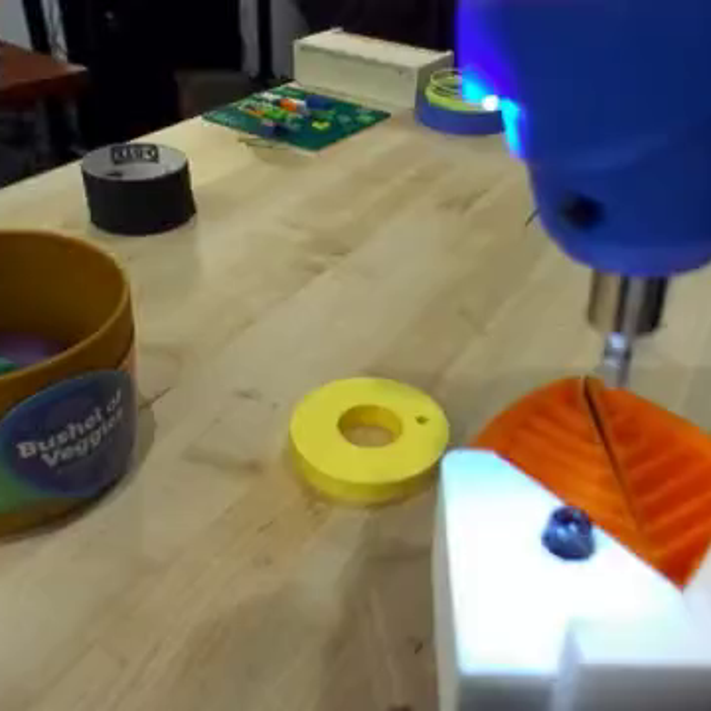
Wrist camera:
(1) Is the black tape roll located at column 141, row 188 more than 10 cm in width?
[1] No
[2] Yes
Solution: [1]
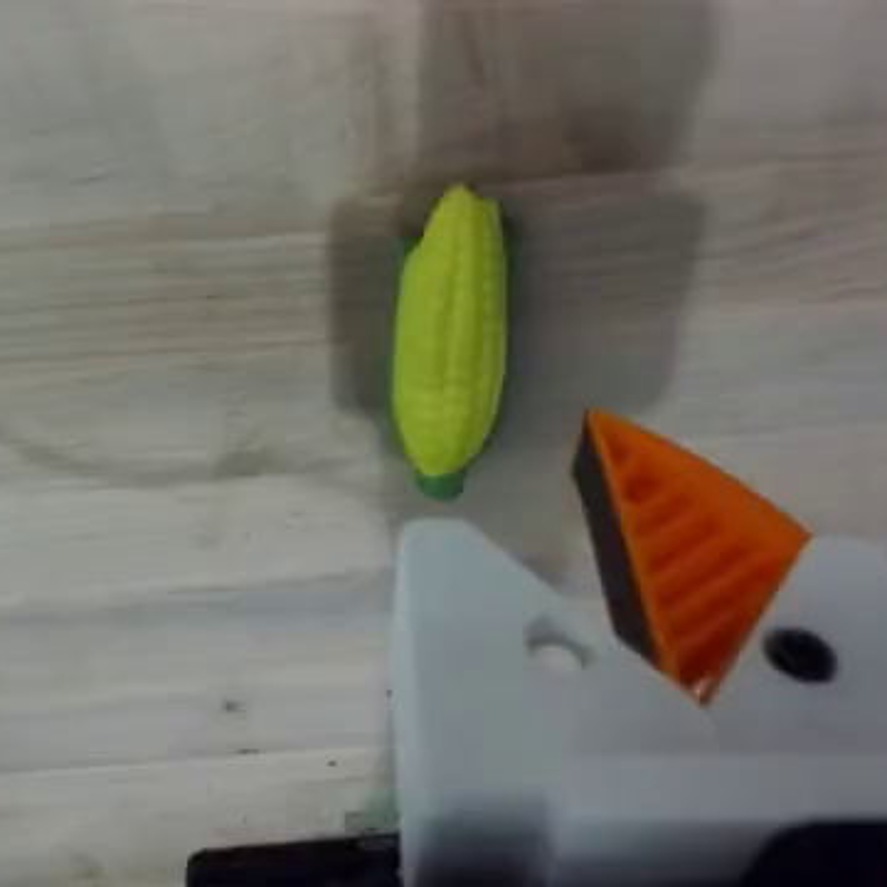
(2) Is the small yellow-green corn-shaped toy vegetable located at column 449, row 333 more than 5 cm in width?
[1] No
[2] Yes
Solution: [1]
